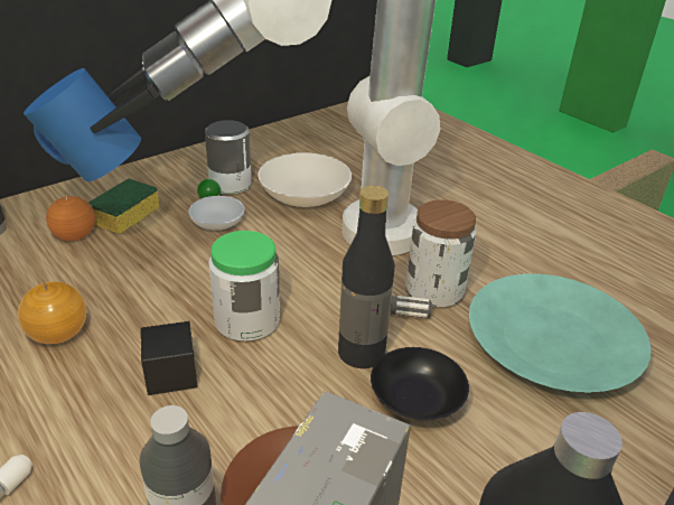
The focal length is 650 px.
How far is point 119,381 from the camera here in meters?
0.770

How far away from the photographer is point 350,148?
4.248 feet

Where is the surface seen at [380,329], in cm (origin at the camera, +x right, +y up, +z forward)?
(5.1, -9.1, 77.2)

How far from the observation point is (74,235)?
97.5 centimetres

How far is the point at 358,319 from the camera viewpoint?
2.486 ft

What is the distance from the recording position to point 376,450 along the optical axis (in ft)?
1.159

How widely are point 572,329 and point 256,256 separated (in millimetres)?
428

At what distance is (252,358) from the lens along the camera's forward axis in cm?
80.9

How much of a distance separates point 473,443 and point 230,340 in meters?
0.323

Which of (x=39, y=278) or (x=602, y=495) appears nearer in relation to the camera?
(x=602, y=495)

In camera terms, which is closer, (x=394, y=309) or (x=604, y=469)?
(x=604, y=469)

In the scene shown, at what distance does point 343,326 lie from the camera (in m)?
0.782

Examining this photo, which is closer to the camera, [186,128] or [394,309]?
[394,309]

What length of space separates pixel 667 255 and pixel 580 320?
25.1 cm

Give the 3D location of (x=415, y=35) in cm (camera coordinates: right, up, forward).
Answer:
(10.0, 27.6, 83.2)

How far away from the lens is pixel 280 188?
114.4 cm

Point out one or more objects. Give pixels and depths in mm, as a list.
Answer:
- plug [7,477]: 633 mm
- bowl [419,383]: 780 mm
- can [228,156]: 1082 mm
- plate [560,333]: 863 mm

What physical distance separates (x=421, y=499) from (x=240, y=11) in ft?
1.839
